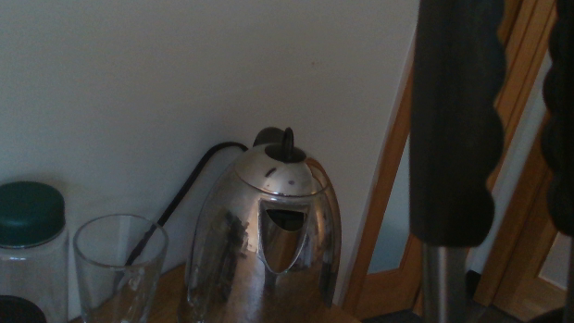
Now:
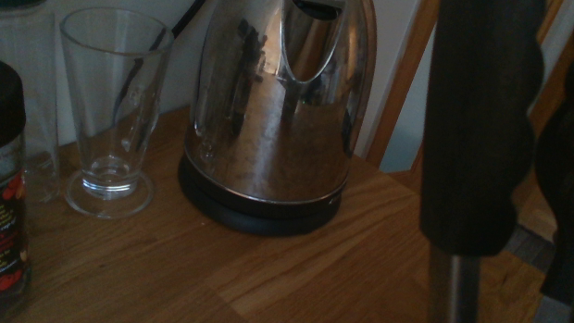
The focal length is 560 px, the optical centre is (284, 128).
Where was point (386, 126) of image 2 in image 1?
[368, 246]
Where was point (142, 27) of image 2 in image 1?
[141, 226]
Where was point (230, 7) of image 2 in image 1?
[215, 207]
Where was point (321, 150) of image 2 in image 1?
[299, 320]
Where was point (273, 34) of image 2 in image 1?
[252, 232]
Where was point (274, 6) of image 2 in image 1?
[251, 212]
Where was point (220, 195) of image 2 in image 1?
out of view
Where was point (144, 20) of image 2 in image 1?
[143, 220]
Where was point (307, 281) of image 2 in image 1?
out of view
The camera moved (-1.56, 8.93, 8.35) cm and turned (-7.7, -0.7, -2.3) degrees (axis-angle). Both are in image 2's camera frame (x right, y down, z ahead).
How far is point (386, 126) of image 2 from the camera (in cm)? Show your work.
Same point in image 1: (368, 246)
Lens distortion: small
Without the rotation = (368, 246) rotated by (7.7, 0.7, 2.3) degrees = (370, 173)
Parallax in y = 173 − 126 = 47 px
Pixels from centre = 173 − 128 = 45 px
Depth = (focal length × move down − pixels from centre × move ahead) / parallax = (560 × 8.93 − 45 × 8.35) / 47 = (5000.8 − 375.75) / 47 = 4625.05 / 47 = 98.4 cm
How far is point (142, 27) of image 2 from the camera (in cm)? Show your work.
Same point in image 1: (141, 226)
Lens distortion: small
Without the rotation = (141, 226) rotated by (7.7, 0.7, 2.3) degrees = (148, 144)
Parallax in y = 144 − 27 = 117 px
Pixels from centre = 144 − 128 = 16 px
Depth = (focal length × move down − pixels from centre × move ahead) / parallax = (560 × 8.93 − 16 × 8.35) / 117 = (5000.8 − 133.6) / 117 = 4867.2 / 117 = 41.6 cm
